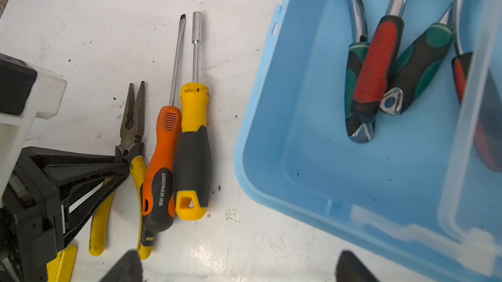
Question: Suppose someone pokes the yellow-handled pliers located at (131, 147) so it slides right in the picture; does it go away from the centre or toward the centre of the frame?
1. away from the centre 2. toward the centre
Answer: 2.

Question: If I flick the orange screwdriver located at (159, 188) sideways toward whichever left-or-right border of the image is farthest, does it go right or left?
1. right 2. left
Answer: 1.

